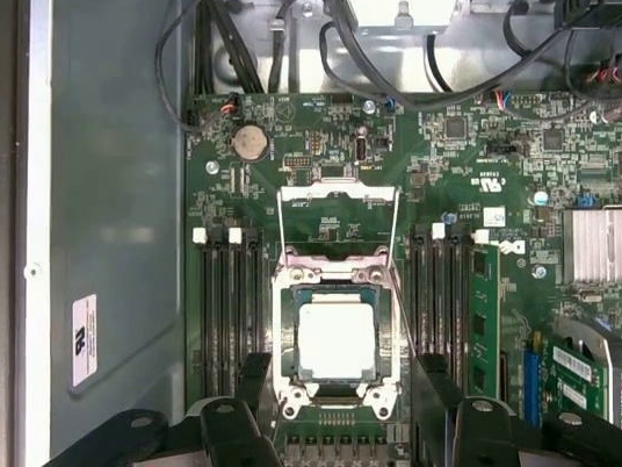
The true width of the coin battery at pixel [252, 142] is 2 centimeters.
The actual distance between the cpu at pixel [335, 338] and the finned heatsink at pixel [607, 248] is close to 16 centimeters.
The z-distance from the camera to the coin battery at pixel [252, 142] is 27 centimeters.
